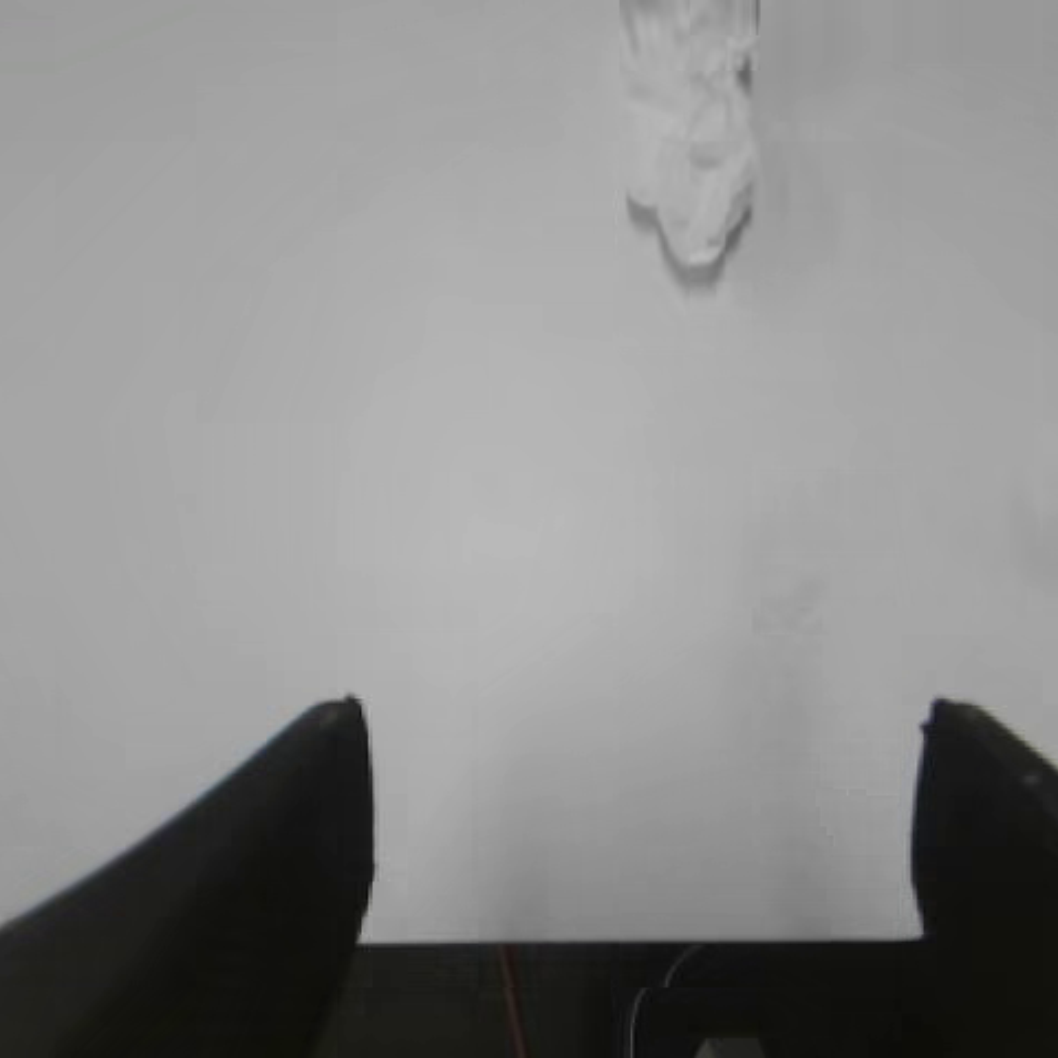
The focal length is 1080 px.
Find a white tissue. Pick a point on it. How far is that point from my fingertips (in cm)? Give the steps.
Where the fingertips would meet: at (640, 778), depth ≈ 12.0 cm
White tissue: at (691, 49), depth ≈ 31.4 cm
Ahead = object depth - fingertip depth = 31.4 - 12.0 = 19.4 cm
Right of the fingertips ≈ 1.8 cm
Down from the fingertips ≈ -15.9 cm
Total distance = √(ahead² + right² + down²) = √(19.4² + 1.8² + (-15.9)²) = 25.1 cm
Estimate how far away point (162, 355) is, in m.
0.303
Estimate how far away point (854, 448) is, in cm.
30.4
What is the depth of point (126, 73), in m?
0.322
